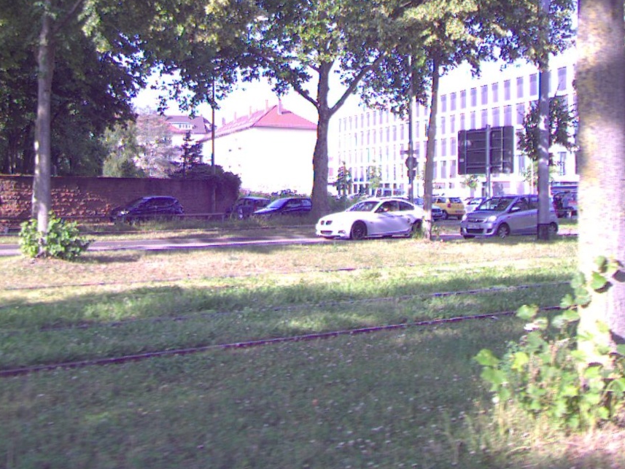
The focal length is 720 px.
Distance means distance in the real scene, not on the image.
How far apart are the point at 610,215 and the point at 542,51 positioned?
16.1 m

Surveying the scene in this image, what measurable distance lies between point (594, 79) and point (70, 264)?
32.8 ft

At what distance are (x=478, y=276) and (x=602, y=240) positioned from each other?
7.49m

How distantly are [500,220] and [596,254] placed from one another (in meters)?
20.6

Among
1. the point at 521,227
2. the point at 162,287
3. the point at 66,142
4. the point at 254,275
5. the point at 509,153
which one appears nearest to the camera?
the point at 162,287

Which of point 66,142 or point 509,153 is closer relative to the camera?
point 509,153

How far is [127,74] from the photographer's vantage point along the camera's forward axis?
3401cm

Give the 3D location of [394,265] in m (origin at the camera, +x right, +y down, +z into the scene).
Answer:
(1.42, 0.51, 13.00)

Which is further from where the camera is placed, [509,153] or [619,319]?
[509,153]

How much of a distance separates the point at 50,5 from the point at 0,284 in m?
5.49

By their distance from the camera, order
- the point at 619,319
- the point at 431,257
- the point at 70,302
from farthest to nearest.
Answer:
1. the point at 431,257
2. the point at 70,302
3. the point at 619,319

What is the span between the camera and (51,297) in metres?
8.35

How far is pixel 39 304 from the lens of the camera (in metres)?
7.79

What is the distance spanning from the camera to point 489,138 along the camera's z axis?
3431cm

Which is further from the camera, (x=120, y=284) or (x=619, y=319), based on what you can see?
(x=120, y=284)

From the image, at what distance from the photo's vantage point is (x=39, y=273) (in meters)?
11.4

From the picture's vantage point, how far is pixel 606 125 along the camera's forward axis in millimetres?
4063

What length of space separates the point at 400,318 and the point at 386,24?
432 inches

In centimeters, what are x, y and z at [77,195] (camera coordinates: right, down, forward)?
(-1253, -199, 3716)

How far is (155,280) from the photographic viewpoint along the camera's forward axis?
10320 millimetres

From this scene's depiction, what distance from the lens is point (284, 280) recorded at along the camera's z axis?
10.3 m

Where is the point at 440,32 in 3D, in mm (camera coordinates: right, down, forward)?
(3594, -5522, 20592)

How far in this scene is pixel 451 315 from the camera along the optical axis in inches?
326
